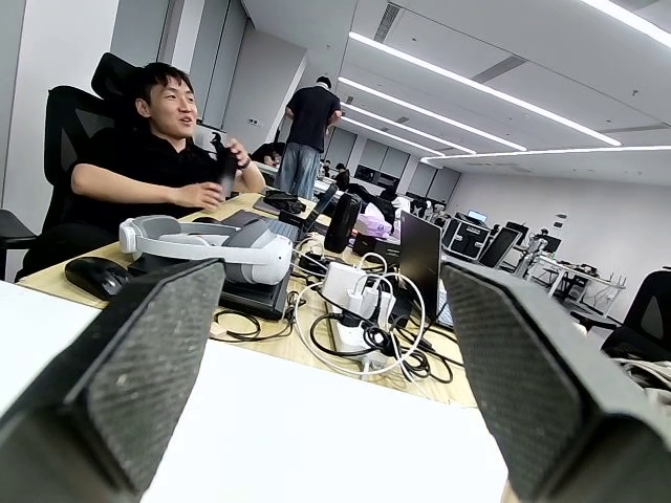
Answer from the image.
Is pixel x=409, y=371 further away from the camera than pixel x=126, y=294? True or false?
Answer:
True.
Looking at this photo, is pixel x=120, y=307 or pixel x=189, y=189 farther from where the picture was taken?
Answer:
Pixel x=189, y=189 is further.
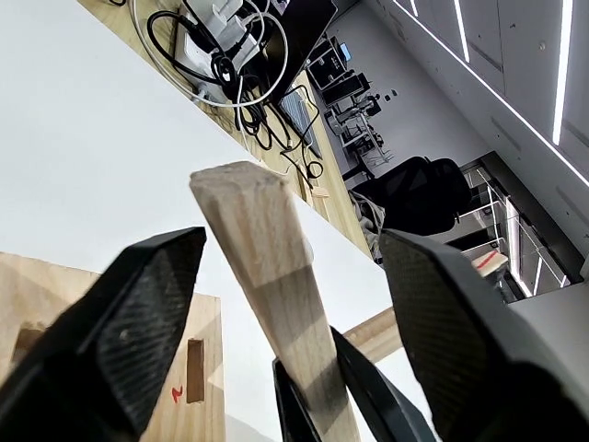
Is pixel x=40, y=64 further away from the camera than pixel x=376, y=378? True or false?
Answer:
True.
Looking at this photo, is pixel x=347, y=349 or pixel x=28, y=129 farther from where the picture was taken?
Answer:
Pixel x=28, y=129 is further.
